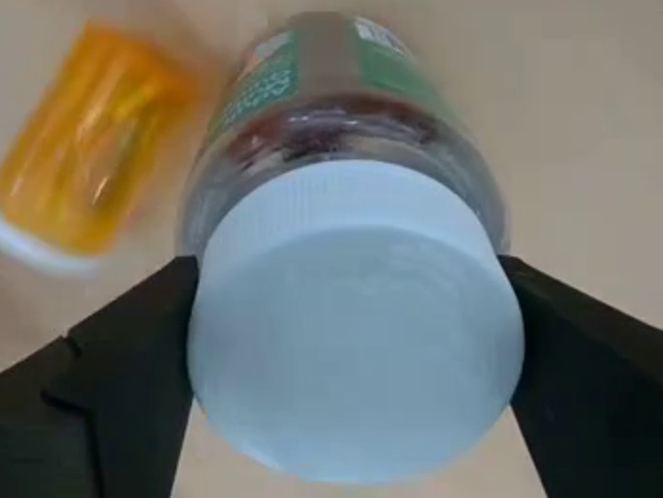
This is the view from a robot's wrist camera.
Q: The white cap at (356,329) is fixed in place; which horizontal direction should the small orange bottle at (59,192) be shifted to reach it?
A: right
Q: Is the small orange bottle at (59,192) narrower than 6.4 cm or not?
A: yes
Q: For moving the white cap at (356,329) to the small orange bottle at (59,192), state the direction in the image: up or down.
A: up
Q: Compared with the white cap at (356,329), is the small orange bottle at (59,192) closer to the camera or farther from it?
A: farther
